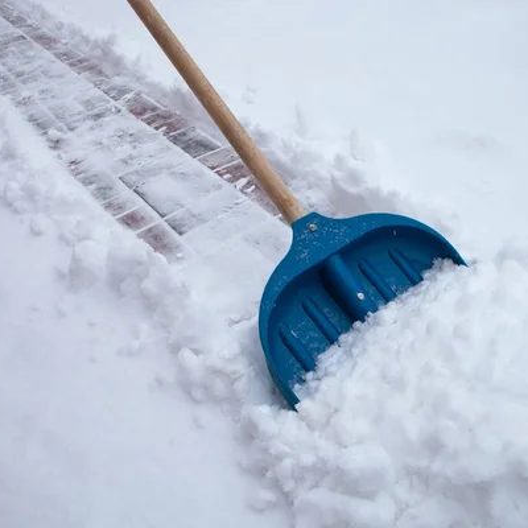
Of the brick at pixel 193,141 and the blue shovel blade, the one with the larger depth is the brick.
